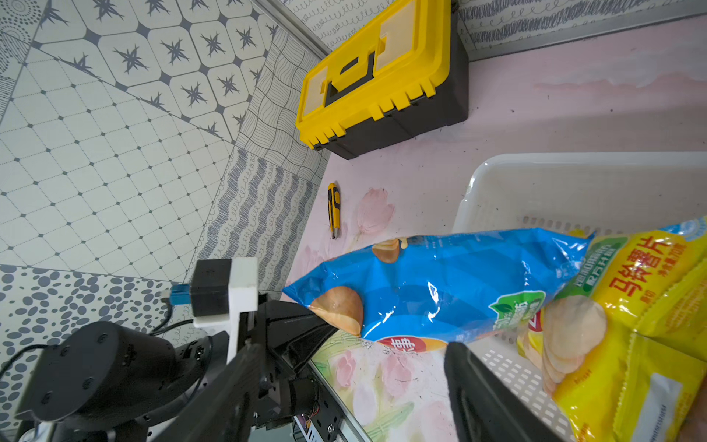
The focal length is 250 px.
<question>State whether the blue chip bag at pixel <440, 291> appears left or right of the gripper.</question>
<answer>Hmm, right.</answer>
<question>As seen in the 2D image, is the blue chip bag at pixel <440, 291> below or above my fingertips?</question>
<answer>The blue chip bag at pixel <440, 291> appears above the fingertips in the 2D image.</answer>
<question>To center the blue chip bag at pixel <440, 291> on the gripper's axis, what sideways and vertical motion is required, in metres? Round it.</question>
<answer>You'd move 0.06 m right and 0.03 m down.</answer>
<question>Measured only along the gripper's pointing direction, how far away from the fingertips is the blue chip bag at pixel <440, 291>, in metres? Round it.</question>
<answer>Around 0.07 m forward.</answer>
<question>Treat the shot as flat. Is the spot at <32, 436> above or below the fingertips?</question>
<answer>The spot at <32, 436> appears below the fingertips in the shot.</answer>
